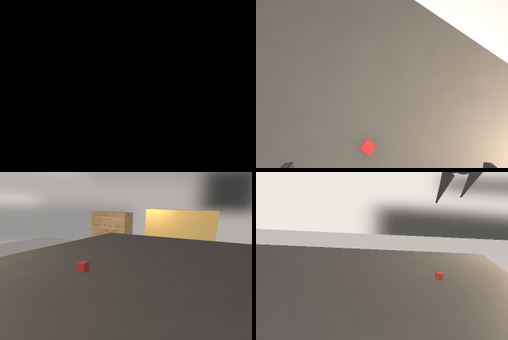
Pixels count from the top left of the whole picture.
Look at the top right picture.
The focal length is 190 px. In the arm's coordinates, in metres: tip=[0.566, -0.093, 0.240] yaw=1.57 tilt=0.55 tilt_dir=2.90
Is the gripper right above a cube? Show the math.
Cube: at (367, 147)
Where the gripper would land: (369, 146)
Offset right in the image ≈ -0.003 m
Offset up in the image ≈ 0.000 m
Image right, in the arm's axes = (cos(yaw), sin(yaw)) = (cos(1.57), sin(1.57)) = (0.001, 1.000)
Image up, in the arm's axes = (-sin(yaw), cos(yaw)) = (-1.000, 0.001)
Move = offset right · image right + offset up · image up = -0.003 · (0.001, 1.000) + 0.000 · (-1.000, 0.001) = (0.000, -0.003) m
Goal = tip + move = (0.566, -0.093) + (0.000, -0.003) = (0.566, -0.096) m
Length of the move = √(0.000² + (-0.003)²) = 0.003 m
Lined up (within 0.02 m)? 0.003 < 0.02, so yes
